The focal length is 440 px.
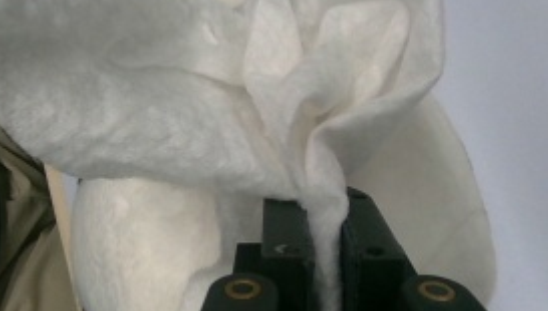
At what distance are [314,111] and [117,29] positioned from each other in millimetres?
60

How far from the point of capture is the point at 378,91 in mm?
110

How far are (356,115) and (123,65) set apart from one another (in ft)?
0.226

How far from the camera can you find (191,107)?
0.118 metres

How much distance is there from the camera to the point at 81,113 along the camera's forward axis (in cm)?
10.8

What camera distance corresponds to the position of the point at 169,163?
0.360ft

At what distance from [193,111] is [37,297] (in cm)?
29.0

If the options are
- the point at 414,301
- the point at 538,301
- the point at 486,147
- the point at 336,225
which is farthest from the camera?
the point at 486,147

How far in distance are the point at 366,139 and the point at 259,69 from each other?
0.115 ft

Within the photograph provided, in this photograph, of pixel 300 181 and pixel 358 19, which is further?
pixel 358 19

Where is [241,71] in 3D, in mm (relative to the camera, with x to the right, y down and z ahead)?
(-9, -24, 129)

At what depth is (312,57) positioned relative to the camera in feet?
0.376

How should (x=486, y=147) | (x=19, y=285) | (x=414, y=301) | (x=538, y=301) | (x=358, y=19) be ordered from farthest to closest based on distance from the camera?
(x=19, y=285)
(x=486, y=147)
(x=538, y=301)
(x=358, y=19)
(x=414, y=301)

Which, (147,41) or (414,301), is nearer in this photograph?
(414,301)

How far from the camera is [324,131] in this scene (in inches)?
3.82

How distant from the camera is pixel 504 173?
0.802ft

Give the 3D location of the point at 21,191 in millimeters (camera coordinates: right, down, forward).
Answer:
(-206, 30, 352)

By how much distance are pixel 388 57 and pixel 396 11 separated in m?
0.014

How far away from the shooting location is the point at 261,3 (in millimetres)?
128

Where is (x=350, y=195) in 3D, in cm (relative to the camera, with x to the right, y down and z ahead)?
(1.9, 1.0, 10.8)

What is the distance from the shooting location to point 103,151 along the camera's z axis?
0.362 feet

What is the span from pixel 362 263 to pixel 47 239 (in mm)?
347
